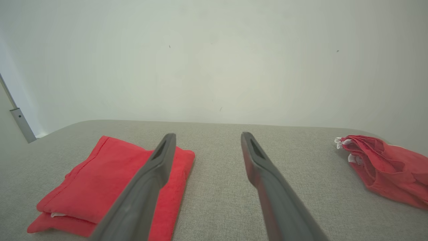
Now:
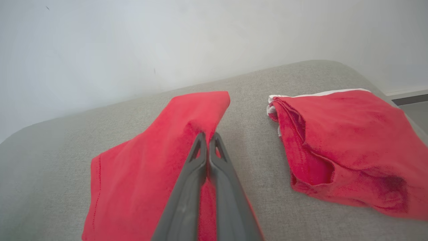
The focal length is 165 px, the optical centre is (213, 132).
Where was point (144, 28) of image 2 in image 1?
[234, 77]
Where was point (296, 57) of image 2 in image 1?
[340, 125]
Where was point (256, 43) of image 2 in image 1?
[312, 107]
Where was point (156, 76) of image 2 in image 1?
[225, 111]
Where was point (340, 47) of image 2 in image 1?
[376, 126]
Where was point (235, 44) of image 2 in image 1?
[296, 104]
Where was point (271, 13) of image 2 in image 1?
[328, 90]
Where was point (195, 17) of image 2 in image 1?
[273, 79]
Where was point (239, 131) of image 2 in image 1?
[314, 155]
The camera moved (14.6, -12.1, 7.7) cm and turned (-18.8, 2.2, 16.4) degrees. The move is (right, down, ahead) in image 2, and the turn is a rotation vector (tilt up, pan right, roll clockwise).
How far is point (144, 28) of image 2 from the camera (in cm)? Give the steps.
In image 1: (234, 77)
Lens distortion: small
With the camera's turn undone = (234, 77) rotated by (18.8, -2.2, -16.4) degrees = (203, 4)
Shift in x = 203 - 144 = 59 px
Pixels from centre = 203 - 213 = -10 px
Depth = (focal length × move right - pixels from centre × move ahead) / shift = (165 × 14.6 - (-10) × 7.7) / 59 = (2409 - (-77)) / 59 = 2486 / 59 = 42.1 cm
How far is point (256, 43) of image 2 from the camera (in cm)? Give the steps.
In image 1: (312, 107)
Lens distortion: small
With the camera's turn undone = (312, 107) rotated by (18.8, -2.2, -16.4) degrees = (296, 17)
Shift in x = 296 - 256 = 40 px
Pixels from centre = 296 - 213 = 83 px
Depth = (focal length × move right - pixels from centre × move ahead) / shift = (165 × 14.6 - 83 × 7.7) / 40 = (2409 - 639.1) / 40 = 1769.9 / 40 = 44.2 cm
